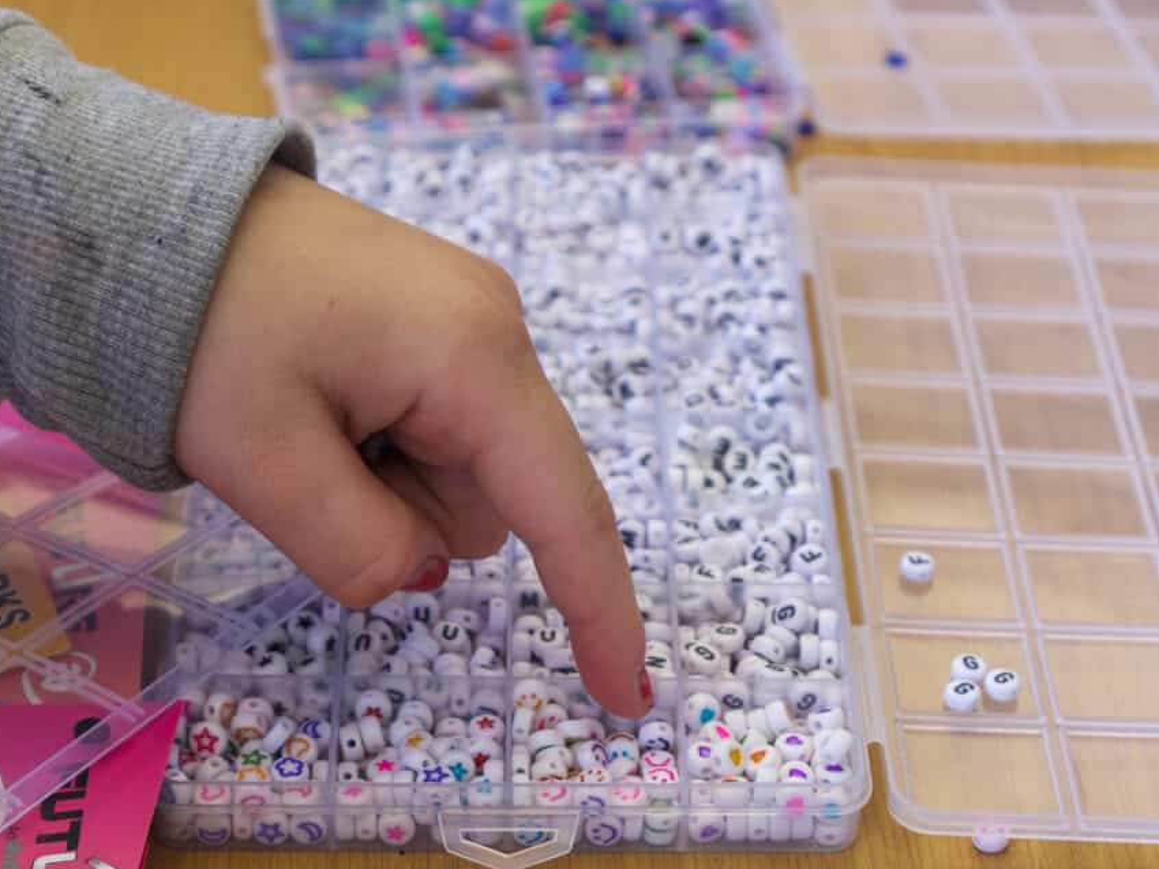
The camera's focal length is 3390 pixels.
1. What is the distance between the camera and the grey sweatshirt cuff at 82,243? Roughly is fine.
About 66 cm.
